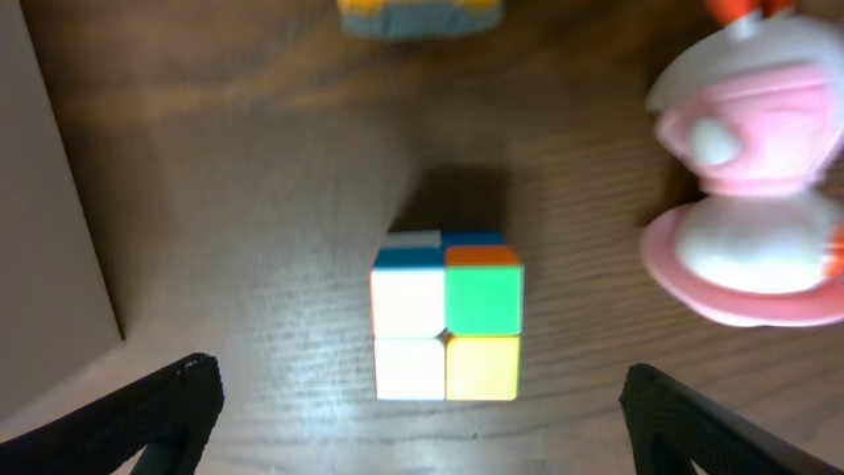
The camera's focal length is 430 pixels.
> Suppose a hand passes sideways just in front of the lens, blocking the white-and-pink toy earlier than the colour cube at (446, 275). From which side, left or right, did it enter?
right
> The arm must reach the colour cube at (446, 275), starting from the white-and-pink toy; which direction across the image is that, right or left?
left
